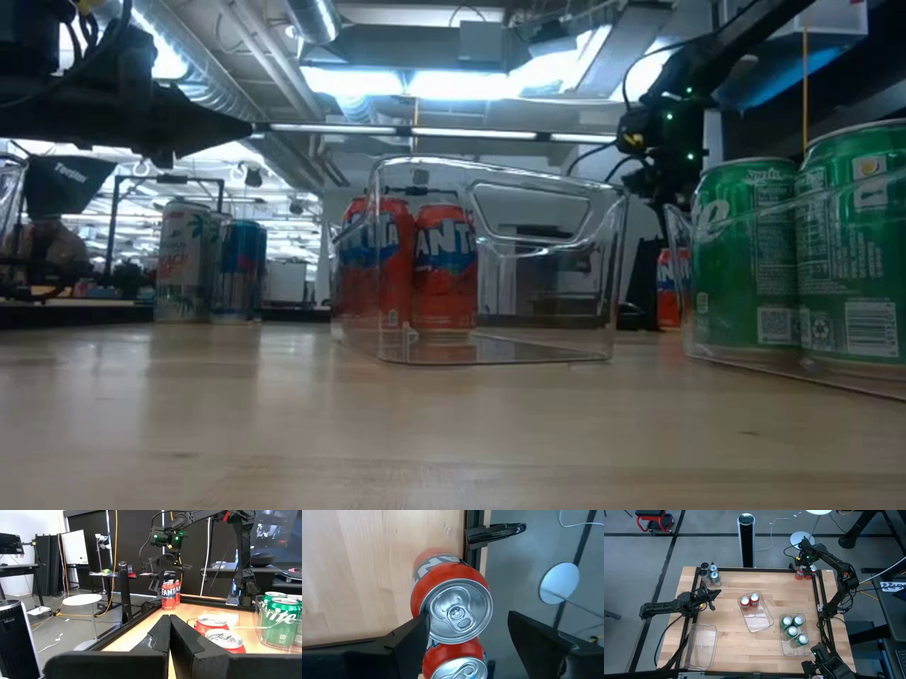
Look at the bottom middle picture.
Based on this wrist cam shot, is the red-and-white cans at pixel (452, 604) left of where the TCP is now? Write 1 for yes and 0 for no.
1
